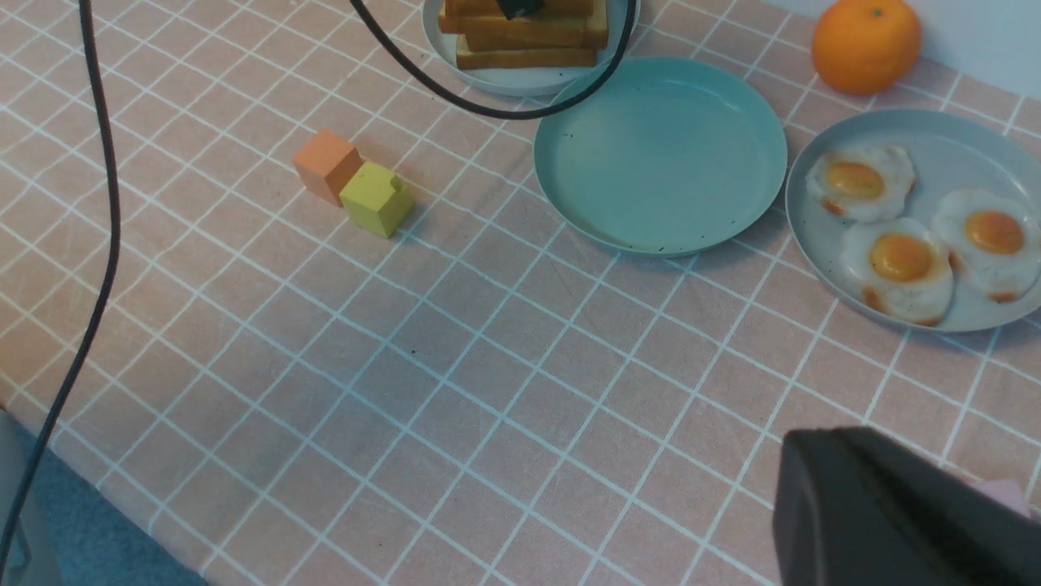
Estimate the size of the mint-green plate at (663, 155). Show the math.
Real size ≈ 18.3 cm
Edge pixels: (573, 226), (756, 92)
Apparent size = sqrt((756 - 573)^2 + (226 - 92)^2) = 227 px
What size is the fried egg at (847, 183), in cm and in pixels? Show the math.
Real size ≈ 7.7 cm
Edge pixels: (807, 183), (914, 183)
Apparent size = 914 - 807 = 107 px
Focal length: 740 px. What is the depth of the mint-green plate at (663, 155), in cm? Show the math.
Distance = focal length * real size / apparent size = 740 * 18.3 / 227 = 59.7 cm
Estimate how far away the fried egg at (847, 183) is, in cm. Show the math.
Distance = focal length * real size / apparent size = 740 * 7.7 / 107 = 53.3 cm
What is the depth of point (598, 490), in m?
0.45
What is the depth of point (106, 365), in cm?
51.4
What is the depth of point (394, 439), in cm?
47.4
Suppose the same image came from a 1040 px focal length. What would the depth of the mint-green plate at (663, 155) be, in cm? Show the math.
Distance = focal length * real size / apparent size = 1040 * 18.3 / 227 = 83.8 cm
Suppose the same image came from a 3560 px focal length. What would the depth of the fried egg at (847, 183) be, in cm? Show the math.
Distance = focal length * real size / apparent size = 3560 * 7.7 / 107 = 256.2 cm
